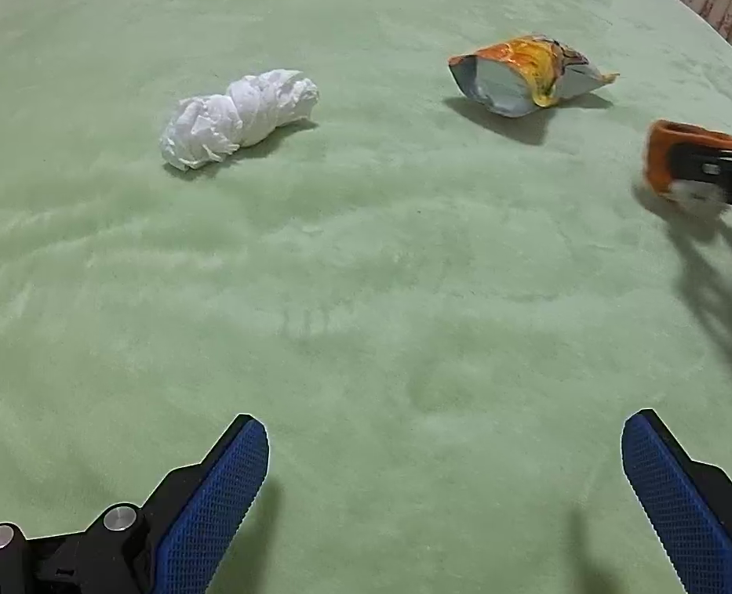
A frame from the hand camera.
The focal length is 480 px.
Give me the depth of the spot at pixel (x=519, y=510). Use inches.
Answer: 5.4 inches
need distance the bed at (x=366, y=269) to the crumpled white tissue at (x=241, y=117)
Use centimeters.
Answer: 10.5 centimeters
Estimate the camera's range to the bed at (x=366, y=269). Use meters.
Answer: 0.199 meters
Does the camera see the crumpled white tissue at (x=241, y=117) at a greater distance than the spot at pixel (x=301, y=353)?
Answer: yep
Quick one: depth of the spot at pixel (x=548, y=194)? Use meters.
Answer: 0.238 meters
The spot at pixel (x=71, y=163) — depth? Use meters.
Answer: 0.244 meters
